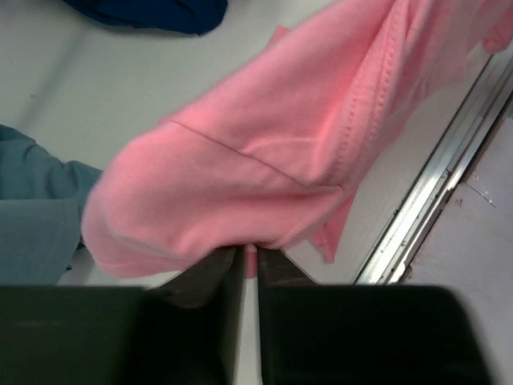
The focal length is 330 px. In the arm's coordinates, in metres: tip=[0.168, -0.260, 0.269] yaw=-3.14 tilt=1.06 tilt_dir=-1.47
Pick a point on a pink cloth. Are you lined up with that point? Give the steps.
Pink cloth: pixel (257, 162)
Spot straight below the gripper: (251, 232)
Offset right in the picture: about 0.012 m
Offset up in the picture: about 0.019 m
Picture right, in the arm's axes = (cos(yaw), sin(yaw)) = (cos(-3.14), sin(-3.14)) = (-1.000, -0.002)
Picture up, in the arm's axes = (-sin(yaw), cos(yaw)) = (0.002, -1.000)
Move = offset right * picture right + offset up * picture up = 0.012 * (-1.000, -0.002) + 0.019 * (0.002, -1.000) = (-0.012, -0.019) m
Goal = tip + move = (0.168, -0.260) + (-0.012, -0.019) = (0.156, -0.279) m
Distance to move = sqrt((-0.012)^2 + (-0.019)^2) = 0.022 m
Lined up (within 0.02 m)? 0.022 >= 0.02, so no
